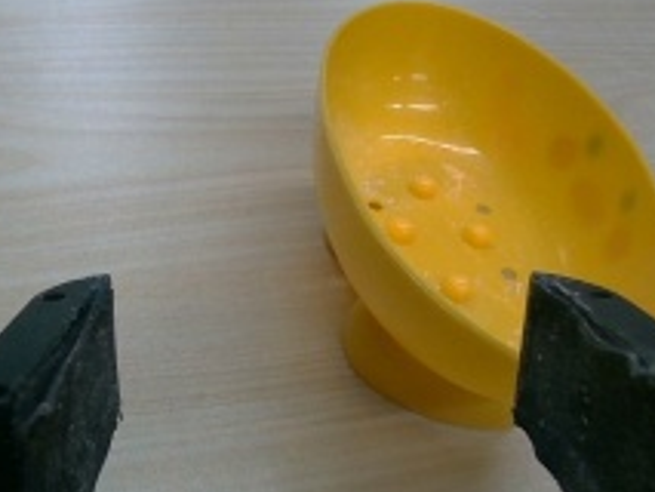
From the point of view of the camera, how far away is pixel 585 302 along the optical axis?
0.301ft

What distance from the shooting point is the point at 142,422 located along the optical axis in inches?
5.92

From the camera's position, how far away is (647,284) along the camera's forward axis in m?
0.15

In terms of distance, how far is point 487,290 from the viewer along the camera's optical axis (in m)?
0.17

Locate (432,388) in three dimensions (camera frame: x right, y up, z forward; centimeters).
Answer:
(2.5, -3.5, 16.3)

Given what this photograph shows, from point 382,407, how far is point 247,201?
0.08 metres

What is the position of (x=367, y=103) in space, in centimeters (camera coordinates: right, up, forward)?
(1.1, 4.1, 19.7)

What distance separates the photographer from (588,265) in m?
0.17

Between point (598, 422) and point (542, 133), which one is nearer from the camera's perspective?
point (598, 422)

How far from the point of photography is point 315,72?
0.27m

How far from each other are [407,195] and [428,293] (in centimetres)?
6.8

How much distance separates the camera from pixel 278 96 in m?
0.25

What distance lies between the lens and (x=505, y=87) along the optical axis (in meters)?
0.20

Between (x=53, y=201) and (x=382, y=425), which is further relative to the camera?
(x=53, y=201)

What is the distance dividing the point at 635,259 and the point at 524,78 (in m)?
0.06

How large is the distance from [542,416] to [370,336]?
0.08 m

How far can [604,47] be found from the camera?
1.119ft

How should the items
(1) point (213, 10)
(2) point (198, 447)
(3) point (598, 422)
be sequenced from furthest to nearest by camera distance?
(1) point (213, 10)
(2) point (198, 447)
(3) point (598, 422)

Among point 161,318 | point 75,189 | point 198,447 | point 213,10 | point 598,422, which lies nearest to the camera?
point 598,422

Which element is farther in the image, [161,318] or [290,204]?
[290,204]

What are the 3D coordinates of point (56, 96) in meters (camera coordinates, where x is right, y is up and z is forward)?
(-0.093, 0.051, 0.223)

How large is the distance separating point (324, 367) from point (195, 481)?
4.5 cm
